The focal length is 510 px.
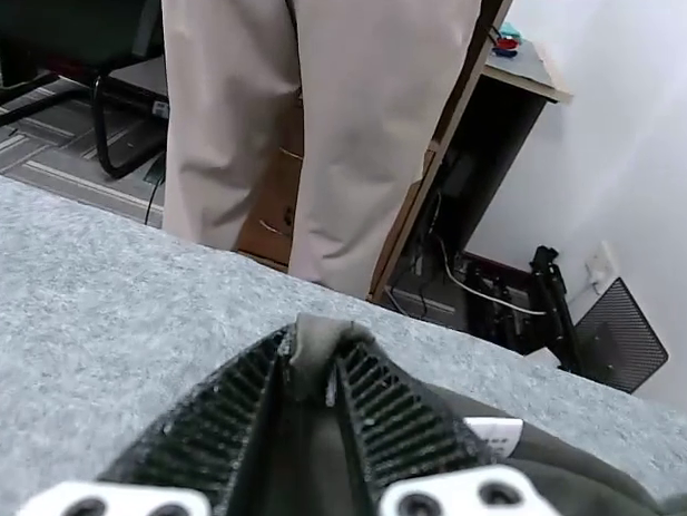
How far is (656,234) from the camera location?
986 mm

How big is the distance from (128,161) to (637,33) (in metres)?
1.283

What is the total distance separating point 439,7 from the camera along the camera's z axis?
488 millimetres

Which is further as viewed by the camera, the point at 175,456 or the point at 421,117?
the point at 421,117

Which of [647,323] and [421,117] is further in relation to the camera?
[647,323]

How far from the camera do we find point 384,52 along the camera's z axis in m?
0.504

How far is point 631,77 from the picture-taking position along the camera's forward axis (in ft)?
3.470

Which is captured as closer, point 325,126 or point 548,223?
point 325,126

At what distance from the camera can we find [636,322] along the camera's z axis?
1.011m

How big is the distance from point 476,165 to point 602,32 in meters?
0.390

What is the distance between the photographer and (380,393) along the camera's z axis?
100mm

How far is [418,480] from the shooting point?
0.076 meters

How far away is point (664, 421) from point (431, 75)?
1.223 feet

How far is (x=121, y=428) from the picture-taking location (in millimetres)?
250

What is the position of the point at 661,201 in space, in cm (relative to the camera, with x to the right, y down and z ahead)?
(60.8, -10.9, 98.4)

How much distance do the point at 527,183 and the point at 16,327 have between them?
122.7 cm

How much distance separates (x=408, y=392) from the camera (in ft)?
0.325

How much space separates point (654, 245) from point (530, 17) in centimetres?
59.8

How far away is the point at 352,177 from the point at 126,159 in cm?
107.9

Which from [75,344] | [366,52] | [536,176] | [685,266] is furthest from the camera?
[536,176]

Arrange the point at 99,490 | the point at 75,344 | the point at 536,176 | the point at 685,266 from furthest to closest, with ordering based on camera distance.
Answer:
the point at 536,176, the point at 685,266, the point at 75,344, the point at 99,490

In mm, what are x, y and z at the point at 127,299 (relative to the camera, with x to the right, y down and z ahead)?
(-135, 26, 315)

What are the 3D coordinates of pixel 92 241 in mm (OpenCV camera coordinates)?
(-174, -12, 349)
